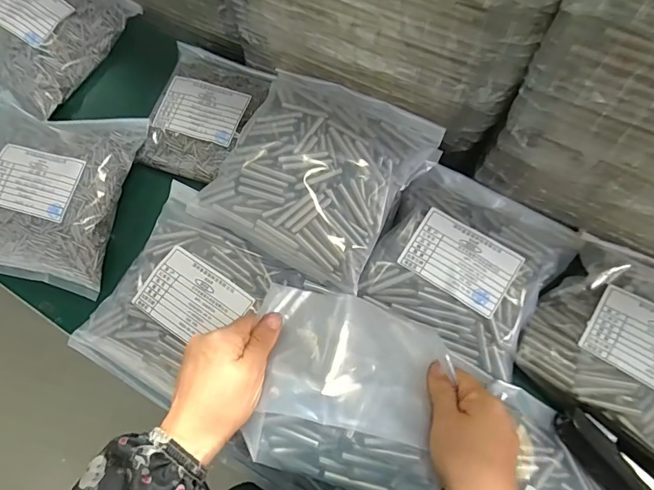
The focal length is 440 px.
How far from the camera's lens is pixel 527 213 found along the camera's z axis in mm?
480

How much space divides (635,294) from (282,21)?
1.353 feet

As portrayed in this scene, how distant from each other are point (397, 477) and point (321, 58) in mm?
380

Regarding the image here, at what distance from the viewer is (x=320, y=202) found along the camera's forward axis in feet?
1.381

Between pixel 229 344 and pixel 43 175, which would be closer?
pixel 229 344

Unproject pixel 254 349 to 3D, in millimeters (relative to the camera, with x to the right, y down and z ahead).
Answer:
(-52, 75, 316)

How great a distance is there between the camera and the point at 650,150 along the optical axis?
33.3cm

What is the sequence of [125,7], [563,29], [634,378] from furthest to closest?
[125,7]
[634,378]
[563,29]

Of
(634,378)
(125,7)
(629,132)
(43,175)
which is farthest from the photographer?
(125,7)

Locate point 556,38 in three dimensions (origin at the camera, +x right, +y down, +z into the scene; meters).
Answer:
(0.149, -0.135, 0.299)

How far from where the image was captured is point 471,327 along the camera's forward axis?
420 mm

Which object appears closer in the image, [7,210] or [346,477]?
[346,477]

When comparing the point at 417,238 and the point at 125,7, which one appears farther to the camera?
the point at 125,7

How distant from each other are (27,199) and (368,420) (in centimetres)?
39.5

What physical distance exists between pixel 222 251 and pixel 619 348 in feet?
1.215

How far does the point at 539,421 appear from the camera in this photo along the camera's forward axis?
1.358ft

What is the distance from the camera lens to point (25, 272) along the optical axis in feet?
1.460

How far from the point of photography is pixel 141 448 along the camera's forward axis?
0.876ft

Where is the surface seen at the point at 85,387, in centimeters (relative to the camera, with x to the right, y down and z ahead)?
(-111.2, 65.7, 198.4)

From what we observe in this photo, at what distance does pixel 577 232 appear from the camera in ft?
1.529

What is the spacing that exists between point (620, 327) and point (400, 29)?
322 millimetres

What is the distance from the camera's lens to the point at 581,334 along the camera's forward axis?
1.353ft

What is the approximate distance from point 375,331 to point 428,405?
6.6 cm
